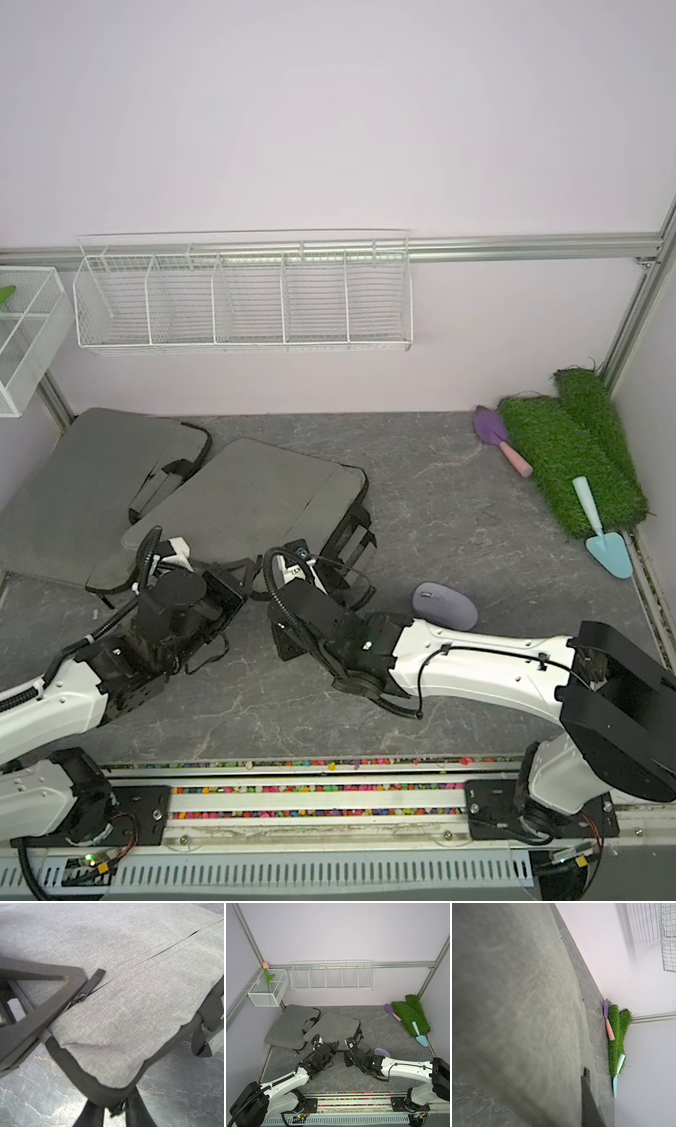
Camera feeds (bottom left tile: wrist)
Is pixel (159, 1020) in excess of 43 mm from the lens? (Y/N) Y.
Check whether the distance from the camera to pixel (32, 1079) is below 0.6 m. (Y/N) Y.
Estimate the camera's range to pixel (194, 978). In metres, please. 0.127 m.
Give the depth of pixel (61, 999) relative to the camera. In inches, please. 3.4 in.
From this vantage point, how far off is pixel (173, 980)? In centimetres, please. 12.1 cm.
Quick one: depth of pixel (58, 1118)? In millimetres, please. 207 mm.
